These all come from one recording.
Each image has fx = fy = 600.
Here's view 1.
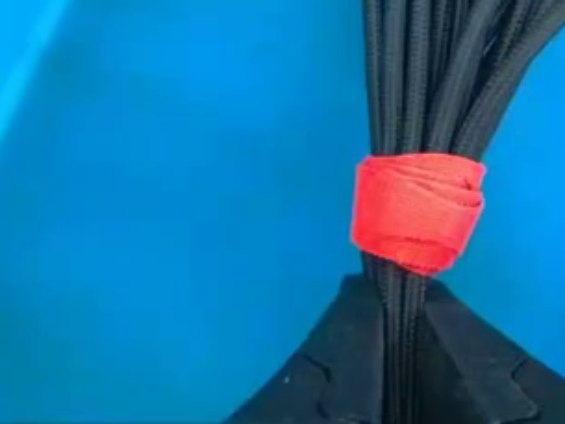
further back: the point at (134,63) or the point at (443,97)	The point at (134,63).
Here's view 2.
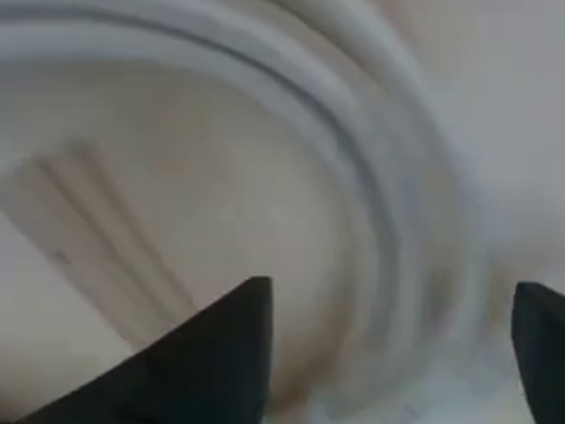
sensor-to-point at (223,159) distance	11.9 centimetres.
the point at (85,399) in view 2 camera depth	6.5 centimetres.
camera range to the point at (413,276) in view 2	13.9 centimetres.
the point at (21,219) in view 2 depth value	12.0 centimetres.
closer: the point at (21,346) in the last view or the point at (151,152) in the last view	The point at (151,152) in the last view.
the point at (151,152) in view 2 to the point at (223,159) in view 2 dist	1.4 centimetres.
